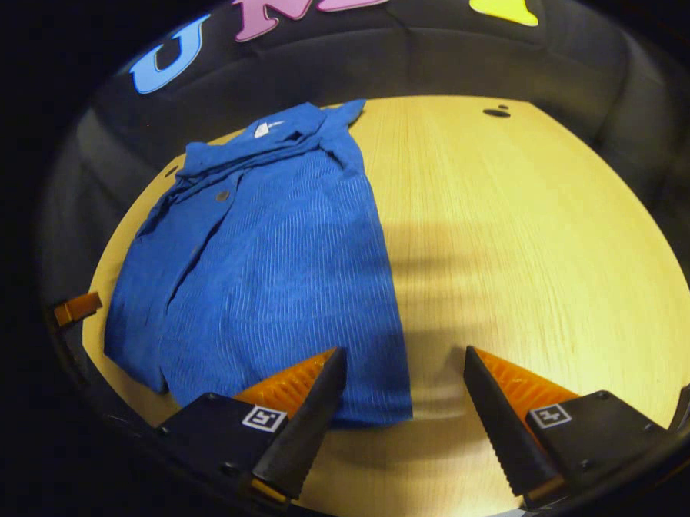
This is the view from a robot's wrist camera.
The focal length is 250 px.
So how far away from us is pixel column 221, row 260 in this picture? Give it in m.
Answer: The range from the camera to pixel column 221, row 260 is 0.230 metres.
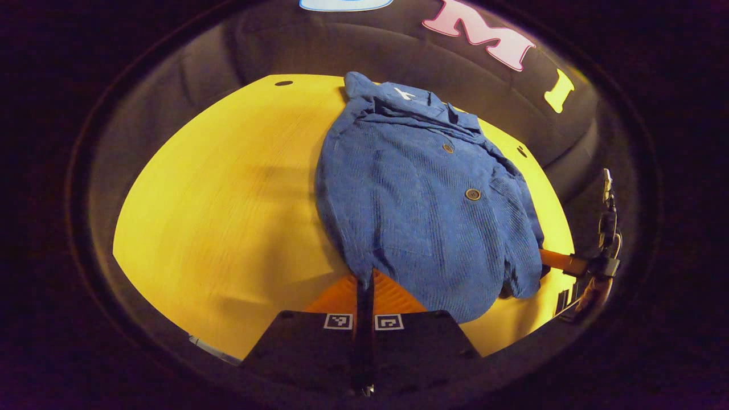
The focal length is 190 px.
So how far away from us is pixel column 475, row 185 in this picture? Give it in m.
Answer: The range from the camera to pixel column 475, row 185 is 0.211 metres.
